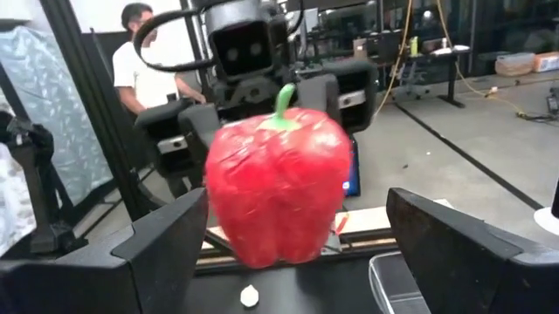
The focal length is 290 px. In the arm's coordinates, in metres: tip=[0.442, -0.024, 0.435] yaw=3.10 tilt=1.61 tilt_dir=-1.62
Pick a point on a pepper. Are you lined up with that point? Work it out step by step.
Pepper: at (279, 188)
Spot straight below the gripper: (305, 204)
Error right in the picture ≈ -0.009 m
Error up in the picture ≈ 0.001 m
Picture right, in the arm's axes = (cos(yaw), sin(yaw)) = (cos(3.10), sin(3.10)) = (-0.999, 0.042)
Picture up, in the arm's axes = (-sin(yaw), cos(yaw)) = (-0.042, -0.999)
Move = error right · picture right + error up · picture up = -0.009 · (-0.999, 0.042) + 0.001 · (-0.042, -0.999) = (0.009, -0.001) m
Target = tip + move = (0.442, -0.024) + (0.009, -0.001) = (0.451, -0.025) m
Distance to move = √(0.009² + (-0.001)²) = 0.009 m
Lined up (within 0.02 m)? 0.009 < 0.02, so yes
